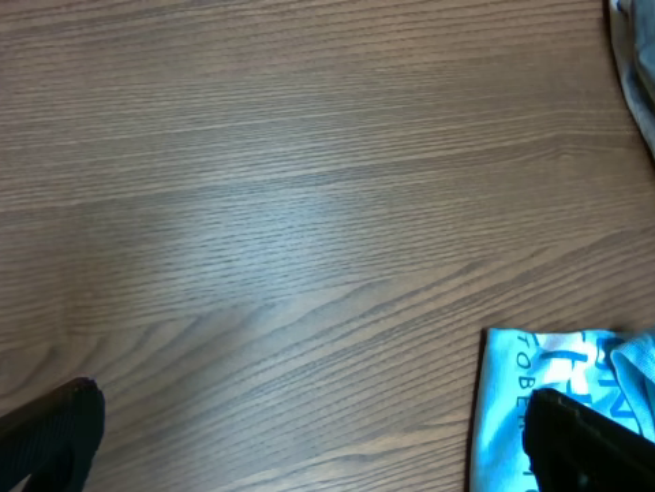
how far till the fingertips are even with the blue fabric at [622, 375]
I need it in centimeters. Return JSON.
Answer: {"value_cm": 21.5}
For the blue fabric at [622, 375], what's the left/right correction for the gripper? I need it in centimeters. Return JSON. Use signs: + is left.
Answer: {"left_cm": -25.8}
